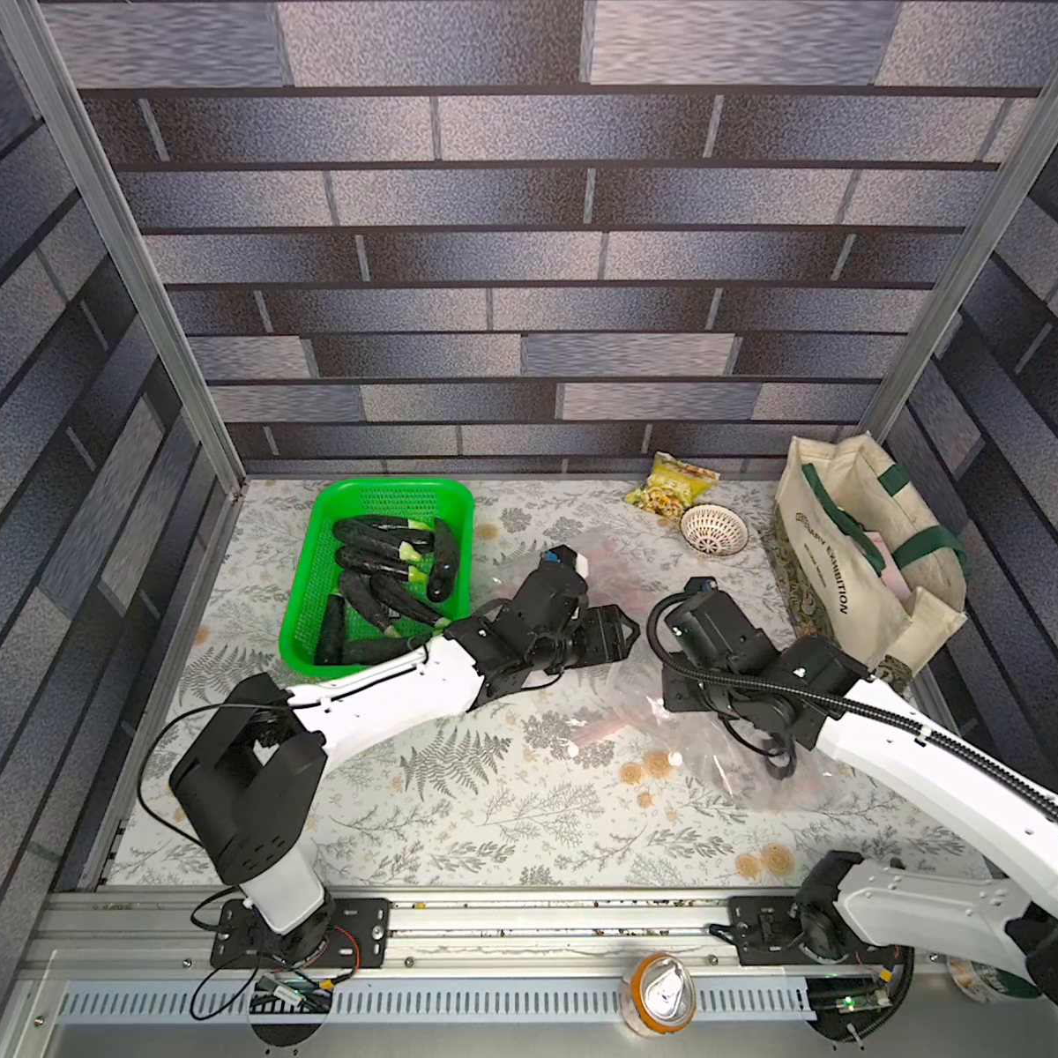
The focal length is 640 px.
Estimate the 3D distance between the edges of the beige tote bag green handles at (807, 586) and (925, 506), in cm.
19.0
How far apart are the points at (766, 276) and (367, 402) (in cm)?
68.7
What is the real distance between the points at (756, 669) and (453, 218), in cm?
72.0
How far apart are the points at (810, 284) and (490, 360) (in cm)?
51.2
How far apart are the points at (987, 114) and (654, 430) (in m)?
0.613
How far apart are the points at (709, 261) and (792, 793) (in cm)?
76.2
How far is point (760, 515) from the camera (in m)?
1.182
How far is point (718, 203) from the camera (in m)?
0.896
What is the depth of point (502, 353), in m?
1.076
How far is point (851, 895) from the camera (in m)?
0.629
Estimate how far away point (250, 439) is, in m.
1.203
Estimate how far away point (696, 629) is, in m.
0.603
